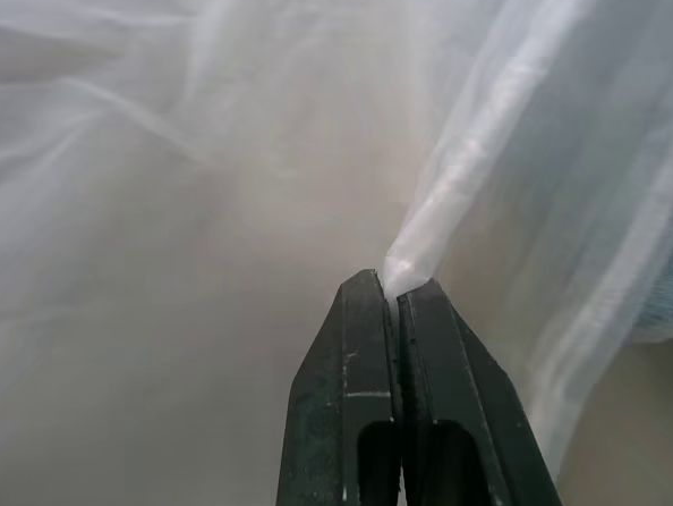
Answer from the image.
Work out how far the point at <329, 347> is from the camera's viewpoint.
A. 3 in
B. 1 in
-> A
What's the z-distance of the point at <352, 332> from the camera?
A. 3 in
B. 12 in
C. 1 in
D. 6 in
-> A
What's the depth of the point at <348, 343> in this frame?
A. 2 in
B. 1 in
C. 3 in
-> C
